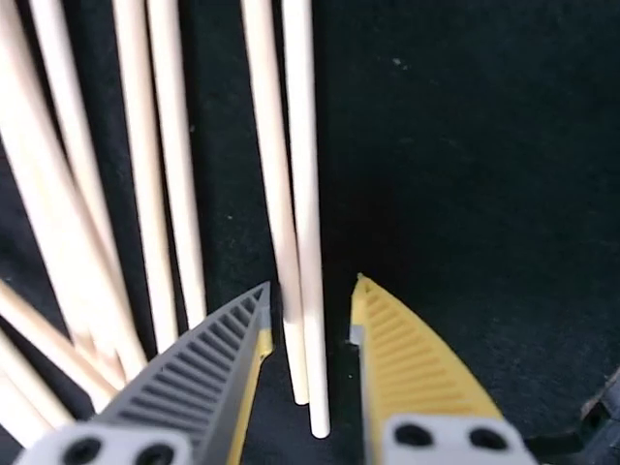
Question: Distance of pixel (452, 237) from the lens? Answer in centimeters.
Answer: 11.2cm.

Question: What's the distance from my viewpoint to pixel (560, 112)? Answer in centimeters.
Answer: 9.9cm.

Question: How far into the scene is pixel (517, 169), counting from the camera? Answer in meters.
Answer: 0.104m.

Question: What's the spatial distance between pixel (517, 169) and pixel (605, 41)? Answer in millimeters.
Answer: 31mm.

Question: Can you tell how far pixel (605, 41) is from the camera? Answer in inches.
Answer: 3.7in.

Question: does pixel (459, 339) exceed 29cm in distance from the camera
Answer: No.

